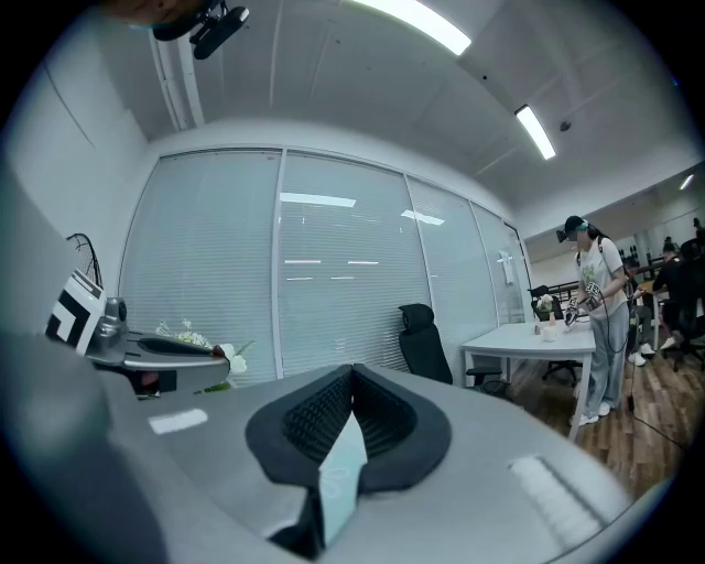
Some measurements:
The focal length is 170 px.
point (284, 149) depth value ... 1032 mm
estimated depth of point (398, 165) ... 1438 mm
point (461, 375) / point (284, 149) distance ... 2356 mm
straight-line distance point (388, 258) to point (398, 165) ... 1067 mm
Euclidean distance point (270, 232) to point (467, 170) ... 3019 mm
